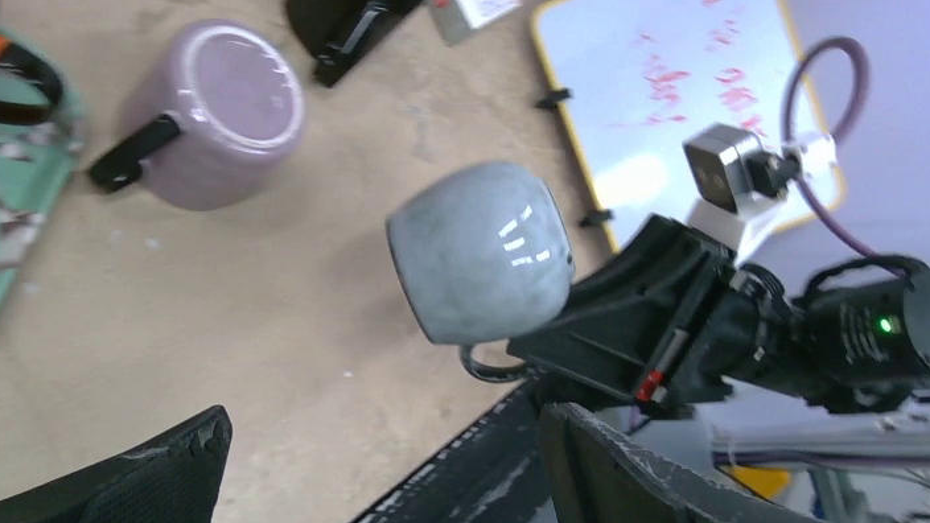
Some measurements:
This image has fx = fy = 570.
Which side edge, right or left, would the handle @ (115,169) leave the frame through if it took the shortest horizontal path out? Left
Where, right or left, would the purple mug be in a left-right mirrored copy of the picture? Right
